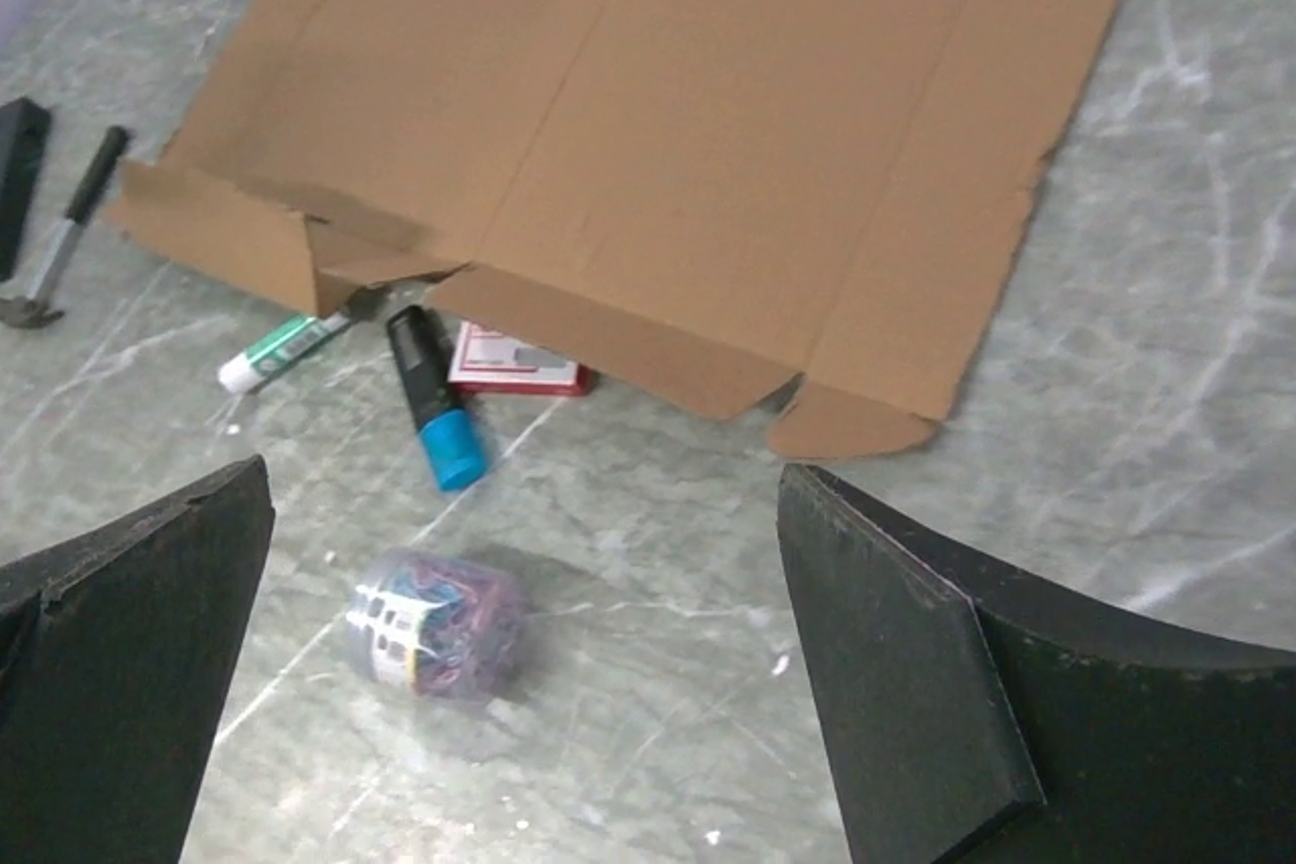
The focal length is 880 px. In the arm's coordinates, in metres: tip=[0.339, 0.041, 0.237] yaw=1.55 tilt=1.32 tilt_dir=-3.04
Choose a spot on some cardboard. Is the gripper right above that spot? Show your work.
Cardboard: at (677, 114)
Where the gripper would land: (792, 642)
Gap right in the picture ≈ -0.030 m
Gap up in the picture ≈ 0.262 m
Picture right, in the arm's axes = (cos(yaw), sin(yaw)) = (cos(1.55), sin(1.55)) = (0.021, 1.000)
Picture up, in the arm's axes = (-sin(yaw), cos(yaw)) = (-1.000, 0.021)
Move = gap right * picture right + gap up * picture up = -0.030 * (0.021, 1.000) + 0.262 * (-1.000, 0.021) = (-0.263, -0.024) m
Goal = tip + move = (0.339, 0.041) + (-0.263, -0.024) = (0.076, 0.017) m
Length of the move = sqrt((-0.263)^2 + (-0.024)^2) = 0.264 m
Lined up (within 0.02 m)? 0.264 >= 0.02, so no
